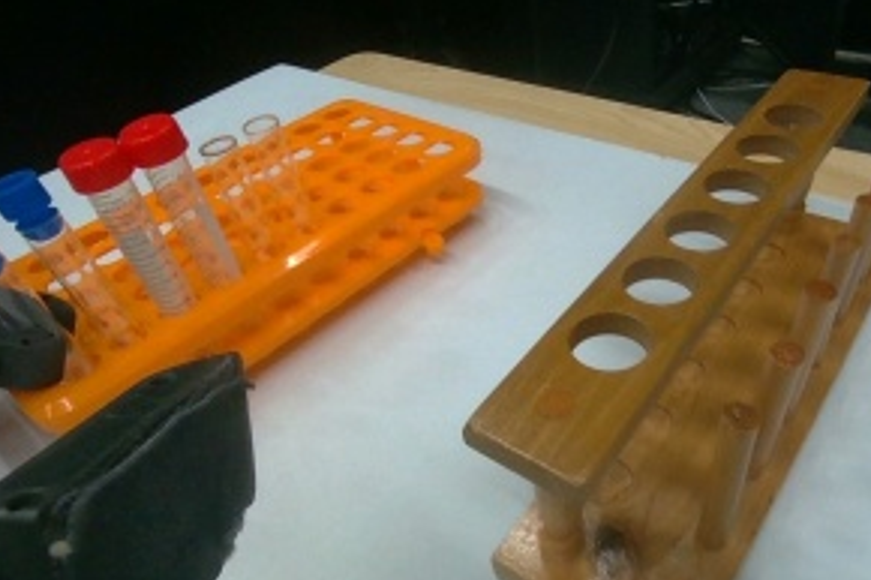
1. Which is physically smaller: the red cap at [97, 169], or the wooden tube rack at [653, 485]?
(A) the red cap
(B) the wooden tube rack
(A) the red cap
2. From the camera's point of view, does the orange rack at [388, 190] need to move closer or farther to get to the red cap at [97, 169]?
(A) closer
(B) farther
(A) closer
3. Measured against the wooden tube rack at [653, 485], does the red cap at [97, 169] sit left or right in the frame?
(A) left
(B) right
(A) left
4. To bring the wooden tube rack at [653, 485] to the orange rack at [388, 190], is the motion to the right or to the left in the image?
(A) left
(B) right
(A) left
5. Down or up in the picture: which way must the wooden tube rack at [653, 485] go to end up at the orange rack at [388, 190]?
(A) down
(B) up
(B) up
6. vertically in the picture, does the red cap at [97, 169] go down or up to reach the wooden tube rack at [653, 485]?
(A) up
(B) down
(B) down
